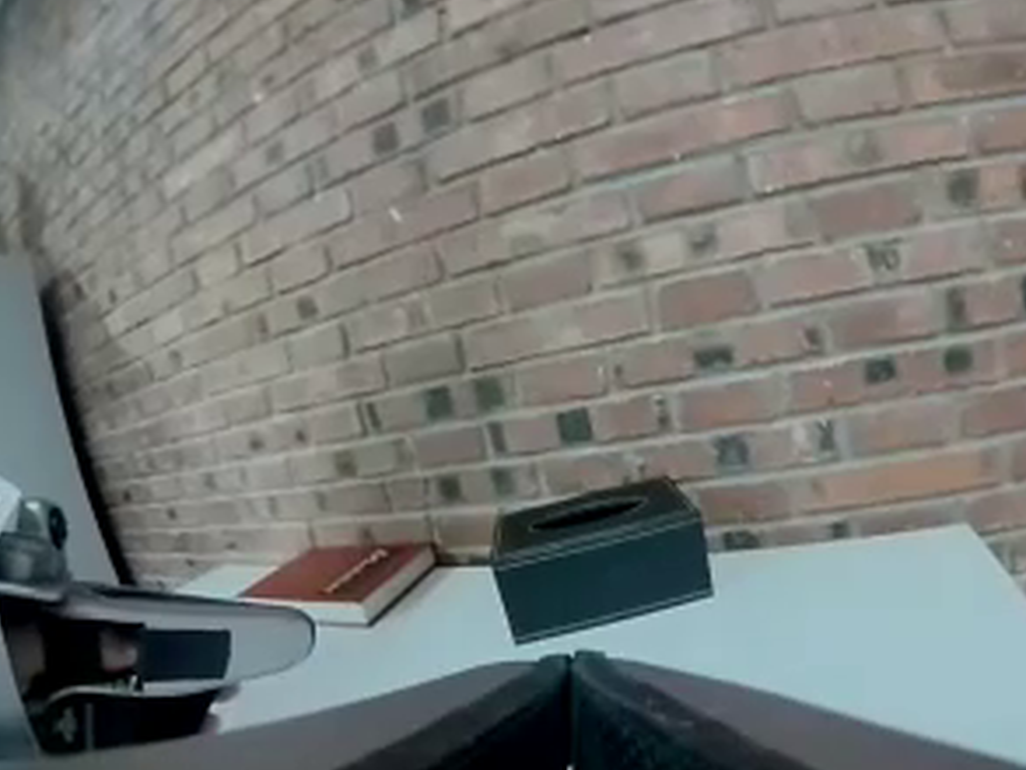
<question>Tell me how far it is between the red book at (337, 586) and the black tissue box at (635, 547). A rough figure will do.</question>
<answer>A string stretched from the red book at (337, 586) to the black tissue box at (635, 547) would measure 0.40 m.</answer>
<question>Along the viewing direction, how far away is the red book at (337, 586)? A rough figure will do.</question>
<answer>In this image, the depth of the red book at (337, 586) is roughly 0.61 m.</answer>
